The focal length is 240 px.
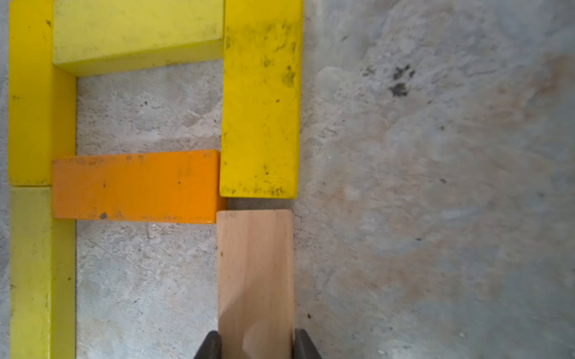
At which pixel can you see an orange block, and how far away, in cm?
(135, 185), 10.0 cm

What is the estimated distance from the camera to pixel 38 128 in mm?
108

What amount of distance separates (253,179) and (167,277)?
6.6 cm

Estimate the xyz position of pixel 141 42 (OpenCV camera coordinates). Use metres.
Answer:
(-0.064, -0.056, 0.104)

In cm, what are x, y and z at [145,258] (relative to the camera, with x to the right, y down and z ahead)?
(-7.3, 3.8, 11.3)

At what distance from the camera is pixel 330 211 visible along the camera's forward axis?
0.345 feet

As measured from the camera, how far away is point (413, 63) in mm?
107

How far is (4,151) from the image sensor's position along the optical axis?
0.130m

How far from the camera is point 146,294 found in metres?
0.112

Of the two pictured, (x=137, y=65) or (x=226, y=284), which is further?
(x=137, y=65)

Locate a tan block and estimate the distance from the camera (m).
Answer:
[254, 265], 0.089 m

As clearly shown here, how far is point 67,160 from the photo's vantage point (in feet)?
0.345

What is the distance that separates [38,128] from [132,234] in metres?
0.067

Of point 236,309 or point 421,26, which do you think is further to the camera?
point 421,26

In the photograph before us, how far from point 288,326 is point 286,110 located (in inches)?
2.92

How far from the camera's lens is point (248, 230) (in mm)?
91

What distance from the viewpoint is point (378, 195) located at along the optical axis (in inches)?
4.07

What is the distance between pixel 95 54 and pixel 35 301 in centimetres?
11.9
